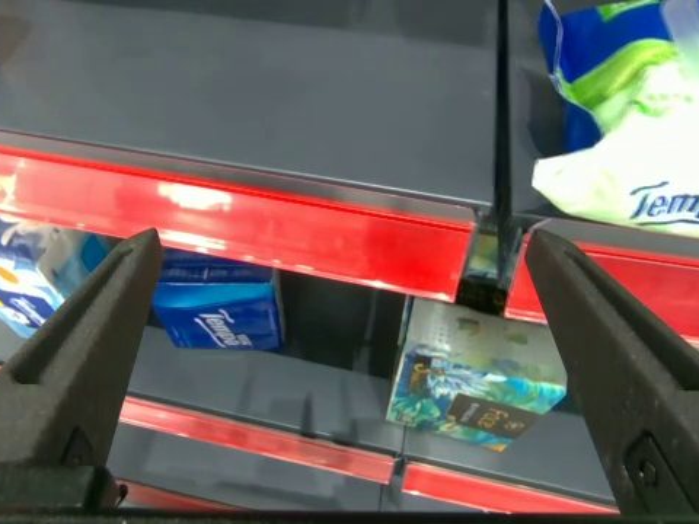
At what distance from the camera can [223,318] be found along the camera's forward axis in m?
0.557

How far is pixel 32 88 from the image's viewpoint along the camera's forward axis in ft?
0.880

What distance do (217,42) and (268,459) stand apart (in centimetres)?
50.3

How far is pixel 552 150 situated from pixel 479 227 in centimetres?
6.2

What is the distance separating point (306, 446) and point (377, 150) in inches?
17.59

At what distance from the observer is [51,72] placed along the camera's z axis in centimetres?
27.5

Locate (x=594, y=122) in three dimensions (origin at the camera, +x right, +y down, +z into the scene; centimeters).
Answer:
(9.6, -5.5, 19.8)

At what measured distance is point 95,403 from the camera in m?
0.082

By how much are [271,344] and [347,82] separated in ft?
1.357

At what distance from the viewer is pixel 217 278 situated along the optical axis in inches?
20.06

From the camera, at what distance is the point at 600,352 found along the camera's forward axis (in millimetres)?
97

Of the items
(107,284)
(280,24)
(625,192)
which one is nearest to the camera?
(107,284)

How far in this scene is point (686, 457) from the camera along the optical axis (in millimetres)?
74

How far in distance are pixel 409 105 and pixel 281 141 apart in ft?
0.241

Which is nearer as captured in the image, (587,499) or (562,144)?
(562,144)

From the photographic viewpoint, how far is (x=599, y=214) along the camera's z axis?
0.189m

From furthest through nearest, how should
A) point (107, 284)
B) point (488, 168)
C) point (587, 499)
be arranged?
point (587, 499), point (488, 168), point (107, 284)

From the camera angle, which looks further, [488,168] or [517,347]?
[517,347]

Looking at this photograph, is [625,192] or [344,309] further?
[344,309]

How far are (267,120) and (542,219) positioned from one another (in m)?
0.147

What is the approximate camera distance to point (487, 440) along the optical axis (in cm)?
55.7

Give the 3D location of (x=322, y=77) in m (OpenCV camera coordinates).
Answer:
(-0.016, -0.107, 0.275)

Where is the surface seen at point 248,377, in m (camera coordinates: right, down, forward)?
(-0.134, 0.152, 0.615)
